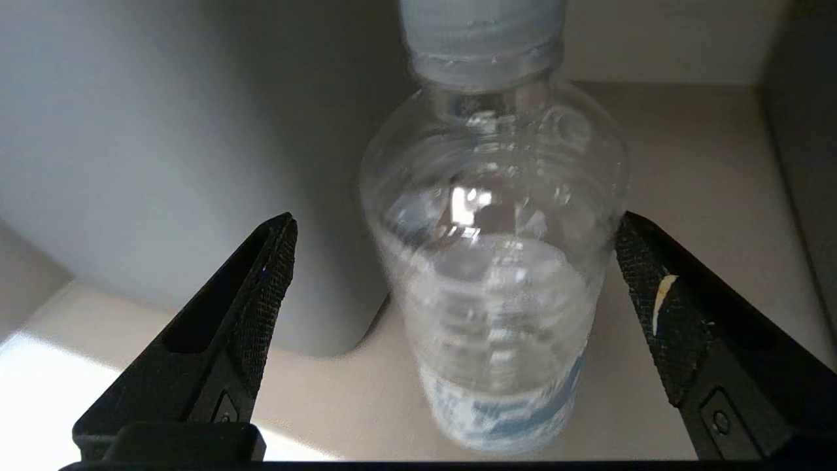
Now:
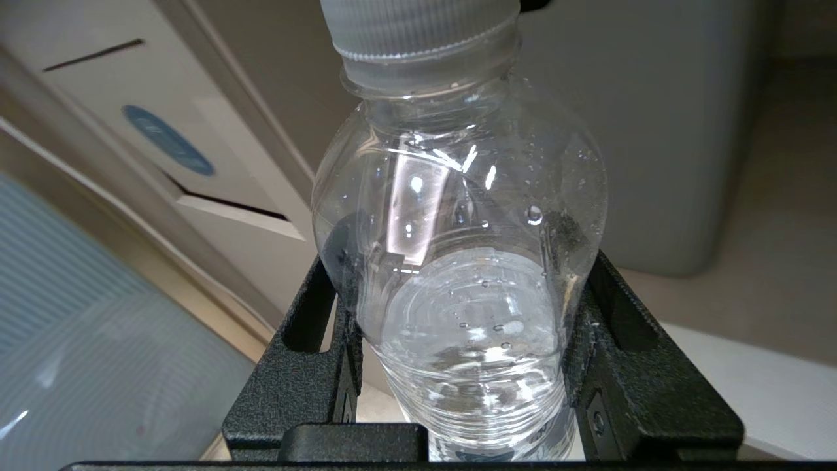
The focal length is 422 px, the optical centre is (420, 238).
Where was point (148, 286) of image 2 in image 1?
out of view
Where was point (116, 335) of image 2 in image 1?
out of view
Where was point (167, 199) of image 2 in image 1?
out of view
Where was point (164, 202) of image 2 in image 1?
out of view
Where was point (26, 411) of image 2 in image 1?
out of view
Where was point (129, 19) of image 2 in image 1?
out of view
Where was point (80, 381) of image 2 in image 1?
out of view
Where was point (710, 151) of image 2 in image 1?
[215, 158]
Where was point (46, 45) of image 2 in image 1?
out of view
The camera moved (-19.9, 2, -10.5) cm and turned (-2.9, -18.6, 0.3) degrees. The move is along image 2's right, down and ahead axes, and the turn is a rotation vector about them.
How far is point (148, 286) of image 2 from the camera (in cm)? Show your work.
Match in image 1: out of view, so can't triangulate
Depth by eye ≈ 72.8 cm
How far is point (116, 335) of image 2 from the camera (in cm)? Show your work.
Match in image 1: out of view, so can't triangulate
Depth by eye ≈ 70.8 cm
